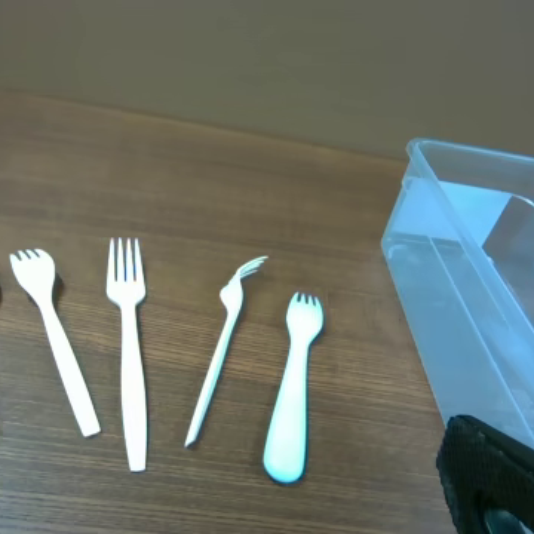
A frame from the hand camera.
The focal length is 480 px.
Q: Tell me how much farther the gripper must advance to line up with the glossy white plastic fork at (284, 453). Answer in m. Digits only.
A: 0.119
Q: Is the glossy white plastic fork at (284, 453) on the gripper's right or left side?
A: right
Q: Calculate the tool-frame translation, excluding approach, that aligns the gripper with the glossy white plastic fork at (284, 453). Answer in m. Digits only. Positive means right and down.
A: 0.037, 0.132
